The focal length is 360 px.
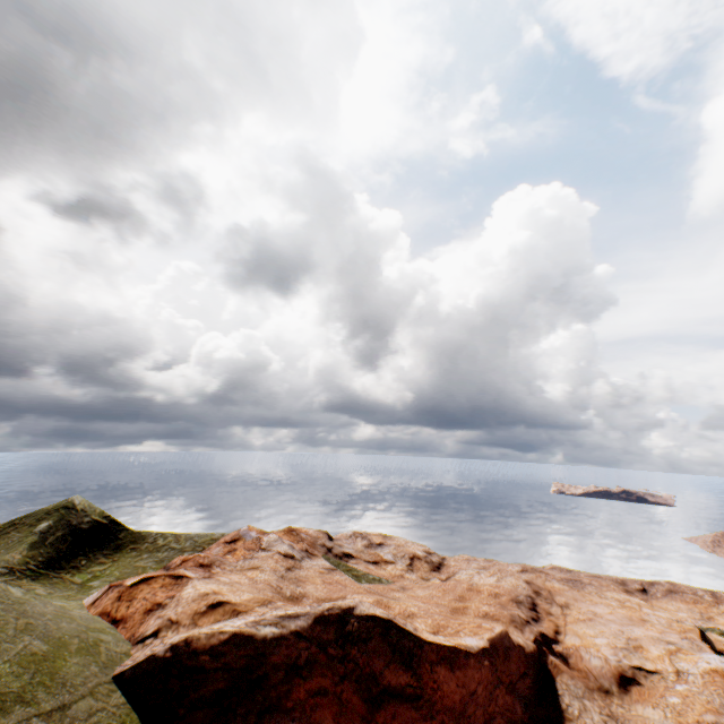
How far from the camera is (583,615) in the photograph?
32.9 meters

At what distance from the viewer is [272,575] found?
22641 millimetres

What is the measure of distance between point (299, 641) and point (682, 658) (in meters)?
30.5

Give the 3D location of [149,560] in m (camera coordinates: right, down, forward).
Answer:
(-16.42, 15.37, 28.03)

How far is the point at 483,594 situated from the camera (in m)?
31.1

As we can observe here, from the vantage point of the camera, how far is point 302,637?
15.9m

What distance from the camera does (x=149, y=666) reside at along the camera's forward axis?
13.5 meters

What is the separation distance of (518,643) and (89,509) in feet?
112

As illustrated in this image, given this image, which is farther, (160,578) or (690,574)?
(690,574)

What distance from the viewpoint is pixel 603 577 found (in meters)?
46.1

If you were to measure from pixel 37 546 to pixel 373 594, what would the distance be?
24474mm

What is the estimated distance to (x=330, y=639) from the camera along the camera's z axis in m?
16.2

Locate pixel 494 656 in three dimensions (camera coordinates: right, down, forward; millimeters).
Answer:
(7183, 15925, 19562)

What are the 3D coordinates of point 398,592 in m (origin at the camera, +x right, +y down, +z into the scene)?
(3.04, 19.06, 29.97)

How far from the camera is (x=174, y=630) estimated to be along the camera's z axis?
50.2ft

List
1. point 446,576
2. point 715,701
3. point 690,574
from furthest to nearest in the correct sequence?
1. point 690,574
2. point 446,576
3. point 715,701

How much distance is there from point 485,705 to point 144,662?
638 inches

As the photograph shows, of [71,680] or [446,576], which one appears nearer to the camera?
[71,680]

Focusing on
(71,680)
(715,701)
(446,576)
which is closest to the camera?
(71,680)

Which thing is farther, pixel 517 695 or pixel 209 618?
pixel 517 695

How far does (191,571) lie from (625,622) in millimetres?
37007

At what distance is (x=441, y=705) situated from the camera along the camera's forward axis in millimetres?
16203

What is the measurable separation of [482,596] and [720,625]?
30.3 meters
